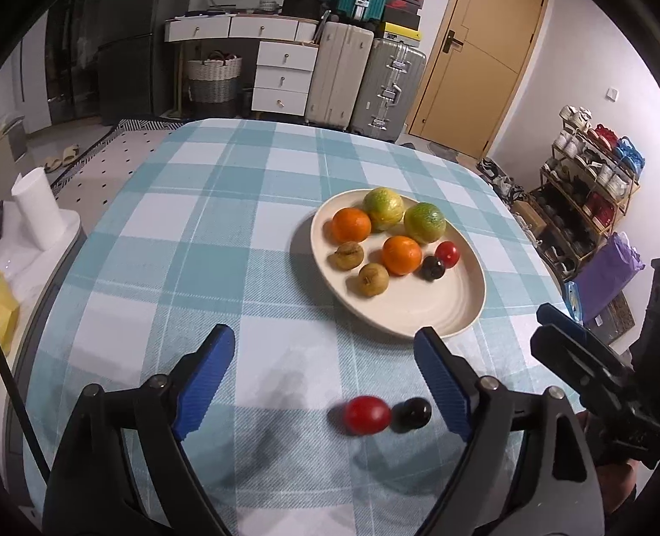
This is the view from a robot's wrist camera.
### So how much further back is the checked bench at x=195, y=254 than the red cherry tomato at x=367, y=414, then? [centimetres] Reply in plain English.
The extra depth of the checked bench at x=195, y=254 over the red cherry tomato at x=367, y=414 is 8.6 cm.

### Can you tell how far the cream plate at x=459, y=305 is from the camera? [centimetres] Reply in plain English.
The camera is separated from the cream plate at x=459, y=305 by 28.6 cm.

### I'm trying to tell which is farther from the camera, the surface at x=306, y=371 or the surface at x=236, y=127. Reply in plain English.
For the surface at x=306, y=371 versus the surface at x=236, y=127, the deeper object is the surface at x=236, y=127.

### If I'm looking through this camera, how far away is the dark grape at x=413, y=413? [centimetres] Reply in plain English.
The depth of the dark grape at x=413, y=413 is 18.1 cm.

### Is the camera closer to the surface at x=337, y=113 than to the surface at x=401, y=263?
no

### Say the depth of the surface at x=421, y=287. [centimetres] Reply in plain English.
Along the camera's viewing axis, the surface at x=421, y=287 is 29.4 cm out.

